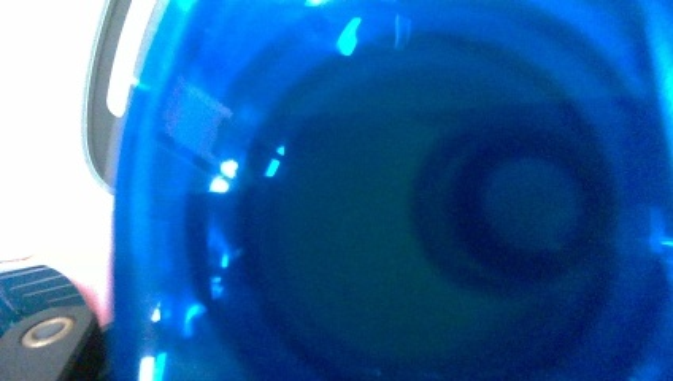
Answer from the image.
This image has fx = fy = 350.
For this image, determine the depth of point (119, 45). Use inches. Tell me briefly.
In this image, the depth of point (119, 45) is roughly 7.0 inches.

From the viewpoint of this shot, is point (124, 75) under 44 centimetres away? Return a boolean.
true

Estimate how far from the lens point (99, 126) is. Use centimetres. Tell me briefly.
From the lens, point (99, 126) is about 17.0 centimetres away.

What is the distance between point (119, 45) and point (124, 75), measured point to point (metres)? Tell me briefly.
The straight-line distance between point (119, 45) and point (124, 75) is 0.015 metres.

